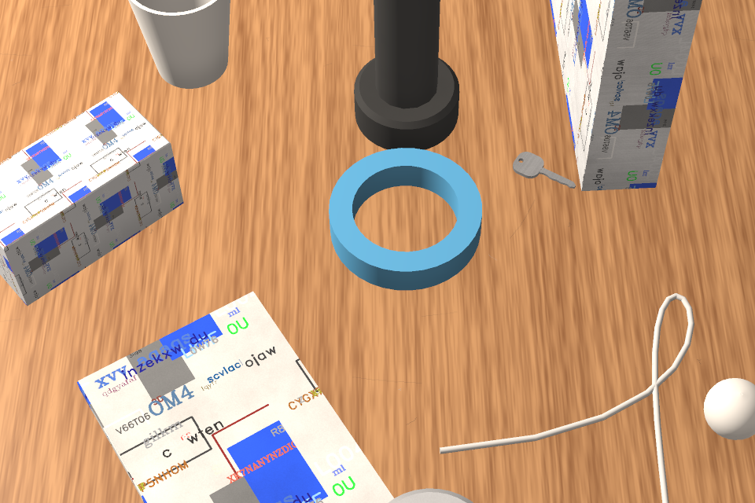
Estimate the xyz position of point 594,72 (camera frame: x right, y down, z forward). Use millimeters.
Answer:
(147, -122, 945)

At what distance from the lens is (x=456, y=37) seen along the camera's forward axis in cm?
111.2

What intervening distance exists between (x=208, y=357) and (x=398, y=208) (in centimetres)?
18.4

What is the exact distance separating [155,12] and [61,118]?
12.7 cm

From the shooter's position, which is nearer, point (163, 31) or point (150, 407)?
point (150, 407)

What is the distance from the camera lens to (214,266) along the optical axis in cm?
98.9

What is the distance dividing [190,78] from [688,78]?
1.270ft

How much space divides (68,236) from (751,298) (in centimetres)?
47.5

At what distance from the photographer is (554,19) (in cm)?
111.0

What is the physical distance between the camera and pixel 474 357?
94.4 centimetres

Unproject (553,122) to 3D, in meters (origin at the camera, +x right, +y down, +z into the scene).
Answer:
(0.134, -0.098, 1.060)

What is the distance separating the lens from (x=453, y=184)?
998mm

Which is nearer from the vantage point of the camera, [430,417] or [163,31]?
[430,417]

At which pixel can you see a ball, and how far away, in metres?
[731, 409], 0.878 metres

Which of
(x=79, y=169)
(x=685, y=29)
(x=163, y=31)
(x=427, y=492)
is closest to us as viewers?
(x=427, y=492)

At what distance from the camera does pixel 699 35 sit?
1.109m

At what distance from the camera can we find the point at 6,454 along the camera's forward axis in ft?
2.978

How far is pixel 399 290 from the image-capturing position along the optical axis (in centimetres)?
97.6
